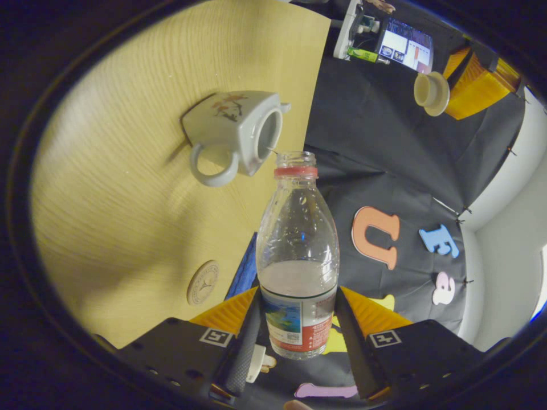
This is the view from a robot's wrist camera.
Input: Is the surface at (323,246) out past 30 centimeters from the camera? (yes/no)
Output: no
Input: What is the depth value of the surface at (355,158)? A rough figure will do.
Output: 103 centimeters
Input: Given the surface at (456,183) and the surface at (346,302), return the one closer to the camera.
Output: the surface at (346,302)
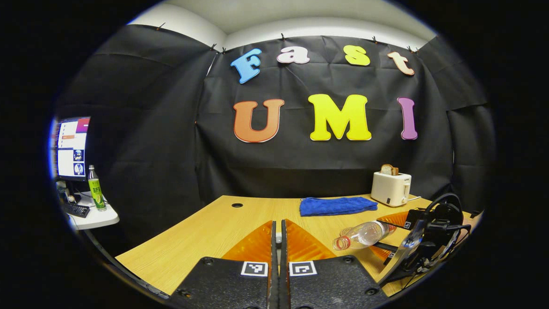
Input: Is the table seen at (206,231) out past 20 centimeters from the camera? (yes/no)
Output: yes
Input: What is the depth value of the blue cloth seen at (337,206)? A rough figure will do.
Output: 55 centimeters
Input: Given the toaster seen at (391,188) and the surface at (321,231), return the one closer to the camera.
Output: the surface at (321,231)
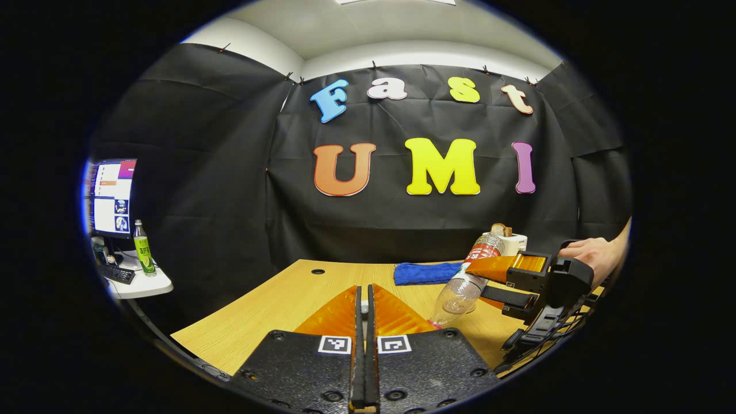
Input: Is the white toaster seen at (508,240) out past 20 centimeters from the camera? (yes/no)
Output: yes
Input: What is the depth value of the blue cloth seen at (428,272)? A rough figure will do.
Output: 60 centimeters
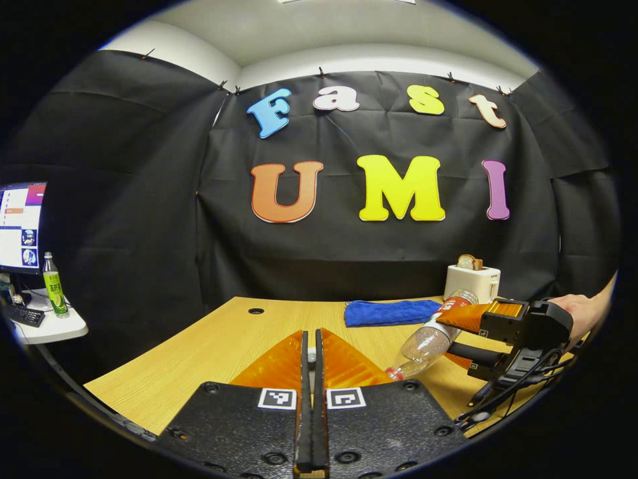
Input: Is the surface at (195,181) out past 60 centimeters from the camera? (yes/no)
Output: yes
Input: What is the depth value of the toaster seen at (472,279)? A rough figure will do.
Output: 52 centimeters
